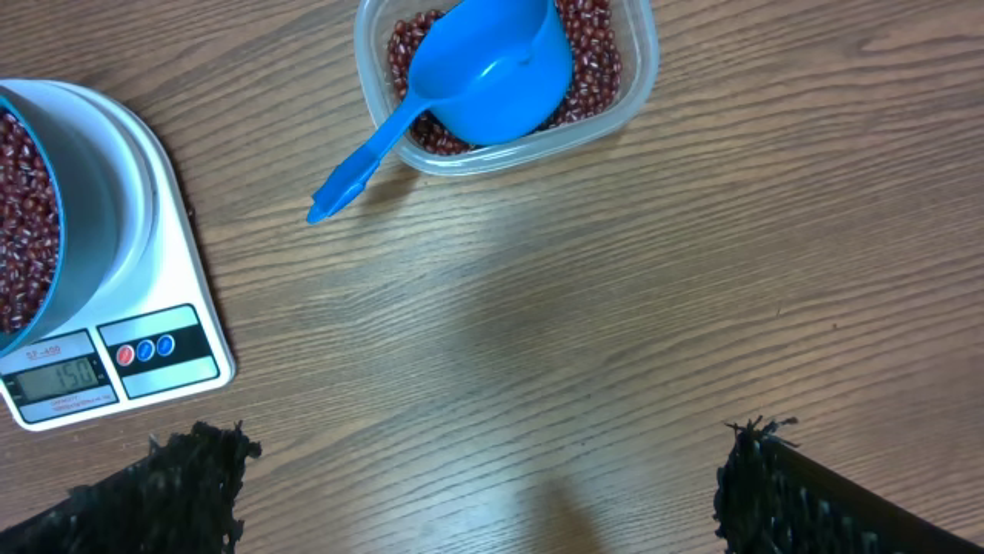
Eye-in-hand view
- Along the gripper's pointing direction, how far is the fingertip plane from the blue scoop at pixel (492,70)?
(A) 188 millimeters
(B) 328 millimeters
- (A)
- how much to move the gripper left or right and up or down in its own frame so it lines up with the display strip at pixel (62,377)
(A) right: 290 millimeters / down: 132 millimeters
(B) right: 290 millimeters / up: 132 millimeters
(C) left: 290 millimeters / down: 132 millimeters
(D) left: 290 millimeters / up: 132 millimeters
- (C)
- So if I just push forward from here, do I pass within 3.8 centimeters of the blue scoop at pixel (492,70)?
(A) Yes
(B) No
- (B)
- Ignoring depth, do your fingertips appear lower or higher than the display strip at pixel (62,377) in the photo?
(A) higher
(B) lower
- (B)
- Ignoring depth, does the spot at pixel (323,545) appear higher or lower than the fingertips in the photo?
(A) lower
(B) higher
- (A)
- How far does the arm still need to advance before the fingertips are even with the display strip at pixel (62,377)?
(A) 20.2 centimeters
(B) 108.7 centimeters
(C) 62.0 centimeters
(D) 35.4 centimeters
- (A)
